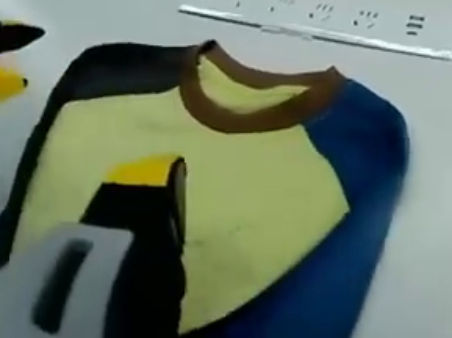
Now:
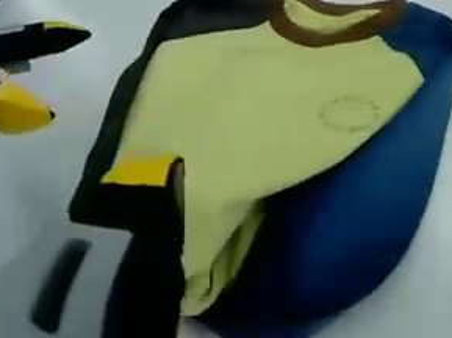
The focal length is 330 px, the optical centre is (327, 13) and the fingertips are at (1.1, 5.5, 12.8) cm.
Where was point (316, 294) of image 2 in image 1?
out of view
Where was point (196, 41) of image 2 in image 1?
[101, 105]
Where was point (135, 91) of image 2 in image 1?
[36, 161]
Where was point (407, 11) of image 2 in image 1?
[341, 92]
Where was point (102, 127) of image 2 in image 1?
[12, 190]
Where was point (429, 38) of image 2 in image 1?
[364, 134]
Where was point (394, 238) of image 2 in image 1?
out of view
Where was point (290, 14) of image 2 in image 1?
[203, 81]
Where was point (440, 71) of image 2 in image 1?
[372, 195]
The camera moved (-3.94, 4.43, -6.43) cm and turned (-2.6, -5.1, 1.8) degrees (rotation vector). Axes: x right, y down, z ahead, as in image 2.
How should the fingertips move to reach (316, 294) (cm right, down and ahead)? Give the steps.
In image 1: out of view, so can't triangulate
Depth ≈ 11.3 cm
Right of the camera ≈ -0.5 cm
Down from the camera ≈ 13.2 cm
From the fingertips = (right, down, depth) - fingertips = (-0.5, 13.2, 11.3) - (1.1, 5.5, 12.8) = (-1.6, 7.7, -1.5) cm
Is that point where the fingertips would close? no
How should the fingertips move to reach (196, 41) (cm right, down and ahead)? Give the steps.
In image 1: (101, 105)
Lens distortion: too large to triangulate
Depth ≈ 30.1 cm
Right of the camera ≈ -12.7 cm
Down from the camera ≈ 2.8 cm
From the fingertips = (right, down, depth) - fingertips = (-12.7, 2.8, 30.1) - (1.1, 5.5, 12.8) = (-13.8, -2.7, 17.3) cm
Is that point where the fingertips would close? no
